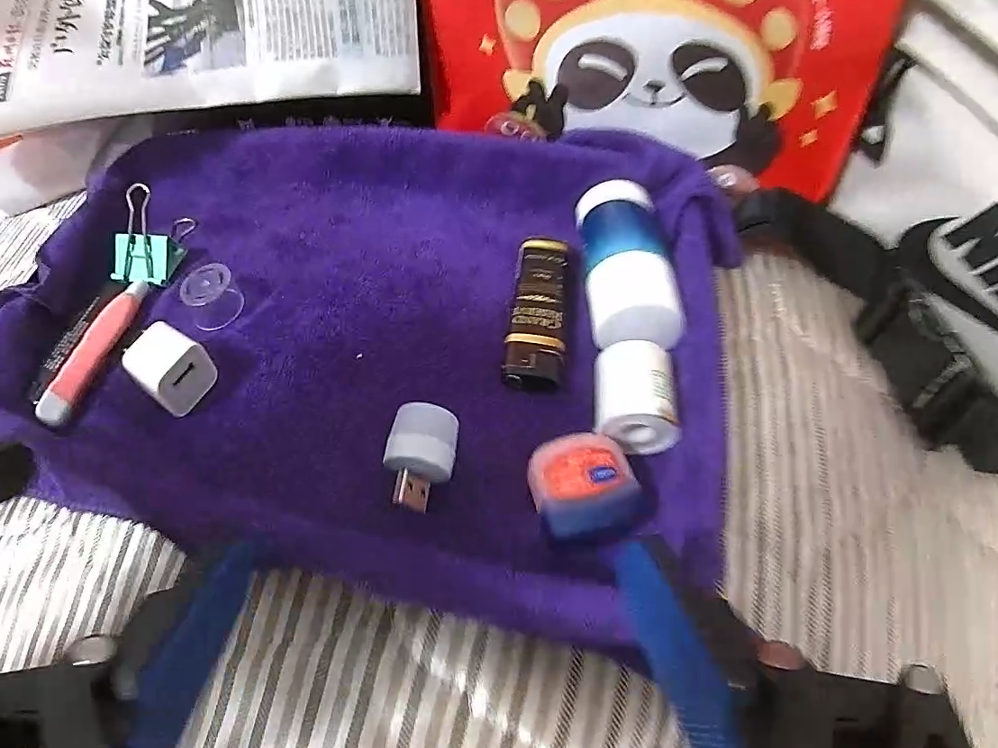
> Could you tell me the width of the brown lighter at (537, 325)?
0.024 metres
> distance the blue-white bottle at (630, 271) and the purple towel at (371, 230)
0.131 metres
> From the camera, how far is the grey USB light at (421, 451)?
0.180 metres
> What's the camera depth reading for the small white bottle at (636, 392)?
0.177 metres
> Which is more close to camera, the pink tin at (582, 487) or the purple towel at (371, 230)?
the pink tin
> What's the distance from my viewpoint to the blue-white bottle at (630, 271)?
0.197 metres
